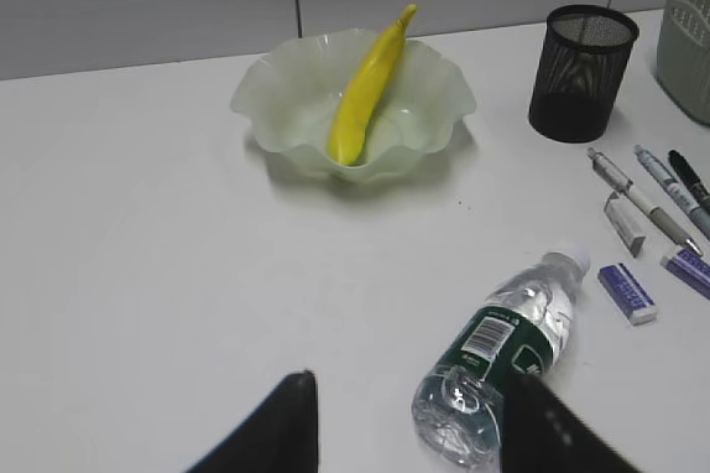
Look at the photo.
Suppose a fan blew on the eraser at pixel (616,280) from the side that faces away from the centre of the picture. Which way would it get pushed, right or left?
left
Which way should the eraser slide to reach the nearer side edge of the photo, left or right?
right
